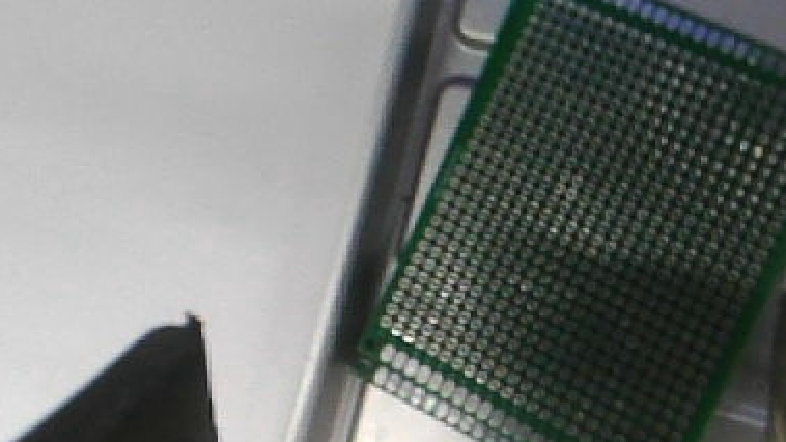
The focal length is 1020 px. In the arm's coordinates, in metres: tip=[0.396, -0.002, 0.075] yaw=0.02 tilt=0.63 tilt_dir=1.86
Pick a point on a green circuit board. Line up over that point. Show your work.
Green circuit board: pixel (612, 227)
Spot straight below the gripper: (568, 380)
Gap right in the picture ≈ 0.010 m
Gap up in the picture ≈ 0.026 m
Picture right, in the arm's axes = (cos(yaw), sin(yaw)) = (cos(0.02), sin(0.02)) = (1.000, 0.020)
Picture up, in the arm's axes = (-sin(yaw), cos(yaw)) = (-0.020, 1.000)
Move = gap right · picture right + gap up · picture up = 0.010 · (1.000, 0.020) + 0.026 · (-0.020, 1.000) = (0.009, 0.026) m
Goal = tip + move = (0.396, -0.002) + (0.009, 0.026) = (0.405, 0.024) m
Distance to move = √(0.009² + 0.026²) = 0.028 m
Lined up before the move (within 0.02 m)? 0.028 ≥ 0.02, so no
